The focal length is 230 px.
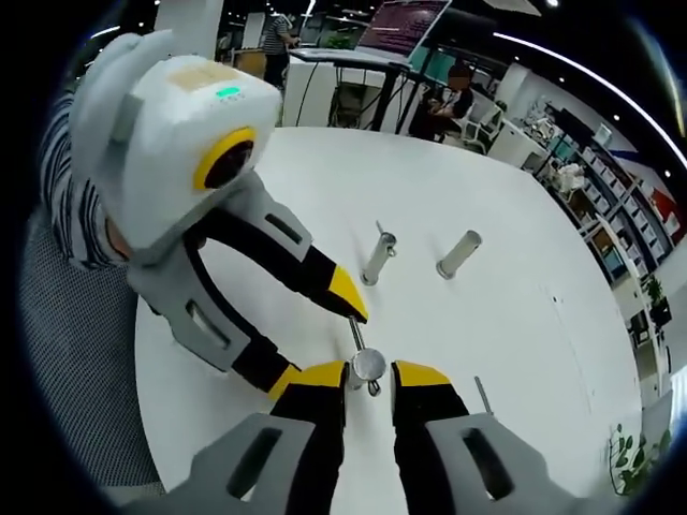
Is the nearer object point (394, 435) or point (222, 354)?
point (222, 354)

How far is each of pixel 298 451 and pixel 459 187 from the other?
471 mm

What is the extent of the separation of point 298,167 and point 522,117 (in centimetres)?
613.3

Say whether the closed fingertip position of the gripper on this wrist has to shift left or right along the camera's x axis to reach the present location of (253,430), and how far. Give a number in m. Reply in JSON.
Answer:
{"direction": "left", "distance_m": 0.034}

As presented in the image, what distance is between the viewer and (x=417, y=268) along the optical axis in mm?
253

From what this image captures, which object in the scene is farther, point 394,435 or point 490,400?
point 490,400

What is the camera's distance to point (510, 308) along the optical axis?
9.96 inches

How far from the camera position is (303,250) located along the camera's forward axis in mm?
132

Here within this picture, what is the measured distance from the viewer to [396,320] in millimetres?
210

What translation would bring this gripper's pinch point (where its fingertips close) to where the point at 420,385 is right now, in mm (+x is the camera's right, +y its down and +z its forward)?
(20, -13, -48)

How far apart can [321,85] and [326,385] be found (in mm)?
1945

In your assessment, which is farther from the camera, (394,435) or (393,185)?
(393,185)

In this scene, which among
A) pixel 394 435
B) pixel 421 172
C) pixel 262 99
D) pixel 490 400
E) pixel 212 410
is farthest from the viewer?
pixel 421 172

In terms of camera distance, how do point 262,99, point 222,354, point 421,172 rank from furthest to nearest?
1. point 421,172
2. point 222,354
3. point 262,99

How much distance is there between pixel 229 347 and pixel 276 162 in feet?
1.009

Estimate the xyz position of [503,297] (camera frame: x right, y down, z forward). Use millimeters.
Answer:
(199, 49, 261)

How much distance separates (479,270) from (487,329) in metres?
0.086

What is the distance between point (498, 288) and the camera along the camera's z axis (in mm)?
269

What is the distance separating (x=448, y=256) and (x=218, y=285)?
0.802 ft

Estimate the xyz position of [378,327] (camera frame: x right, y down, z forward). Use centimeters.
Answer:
(1.8, 6.0, 20.2)

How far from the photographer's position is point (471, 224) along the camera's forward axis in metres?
0.337

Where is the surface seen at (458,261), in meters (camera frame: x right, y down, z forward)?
(0.112, -0.001, 0.235)

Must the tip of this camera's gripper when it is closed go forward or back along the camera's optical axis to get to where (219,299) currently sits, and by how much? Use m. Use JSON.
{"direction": "back", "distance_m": 0.037}

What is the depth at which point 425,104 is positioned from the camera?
1.711 m

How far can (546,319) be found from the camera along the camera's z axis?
0.851 feet

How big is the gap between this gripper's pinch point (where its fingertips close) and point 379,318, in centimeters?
8.4

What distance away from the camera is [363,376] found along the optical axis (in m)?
0.119
